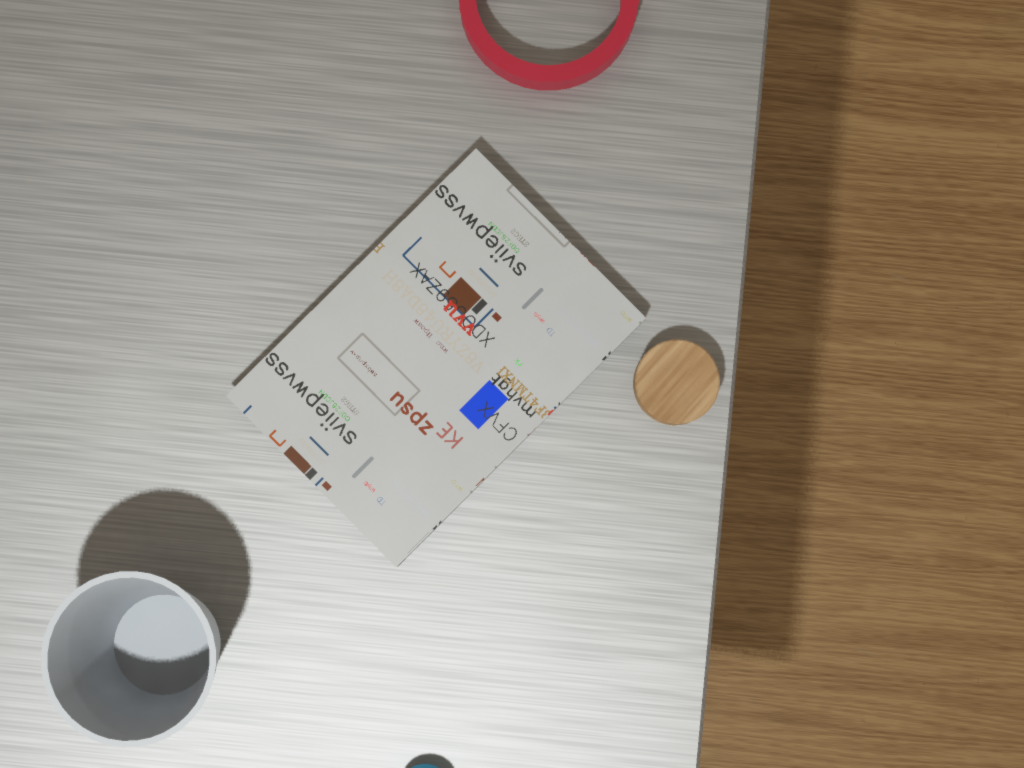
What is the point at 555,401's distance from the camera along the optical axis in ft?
3.63

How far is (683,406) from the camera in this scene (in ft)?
3.62

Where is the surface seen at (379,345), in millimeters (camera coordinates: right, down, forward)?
(-68, -20, 1107)

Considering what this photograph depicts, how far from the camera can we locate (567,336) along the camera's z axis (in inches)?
43.60

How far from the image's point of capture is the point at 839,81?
70.70 inches

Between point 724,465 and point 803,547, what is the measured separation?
2.200 feet

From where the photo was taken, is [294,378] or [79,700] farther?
[294,378]

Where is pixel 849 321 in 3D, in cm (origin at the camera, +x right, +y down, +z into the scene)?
(28.0, -5.2, 178.5)

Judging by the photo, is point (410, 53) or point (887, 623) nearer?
point (410, 53)

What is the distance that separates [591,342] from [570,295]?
0.03m

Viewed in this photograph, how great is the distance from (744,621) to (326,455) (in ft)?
2.44

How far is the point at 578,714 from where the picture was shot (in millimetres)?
1115

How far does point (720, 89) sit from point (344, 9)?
20.2 centimetres

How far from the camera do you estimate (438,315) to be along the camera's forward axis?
43.62 inches

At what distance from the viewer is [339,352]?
1107 millimetres

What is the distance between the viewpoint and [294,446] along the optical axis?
1104 millimetres

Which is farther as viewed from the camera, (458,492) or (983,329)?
(983,329)

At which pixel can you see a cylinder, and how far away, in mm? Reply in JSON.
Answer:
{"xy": [676, 382], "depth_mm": 1103}
